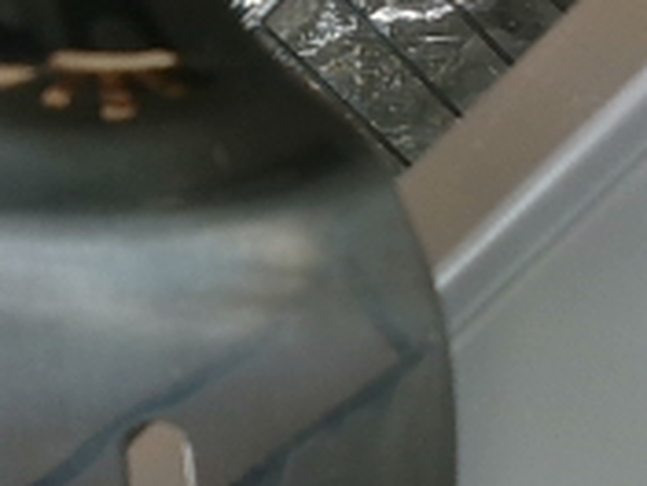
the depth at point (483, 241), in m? 0.173 meters.
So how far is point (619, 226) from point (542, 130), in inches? 0.7 inches.
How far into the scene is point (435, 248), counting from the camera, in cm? 17.6 centimeters.
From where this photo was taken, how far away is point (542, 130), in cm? 17.3 centimeters.
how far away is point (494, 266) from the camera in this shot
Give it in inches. 6.8 inches.
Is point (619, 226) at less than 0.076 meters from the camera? No.
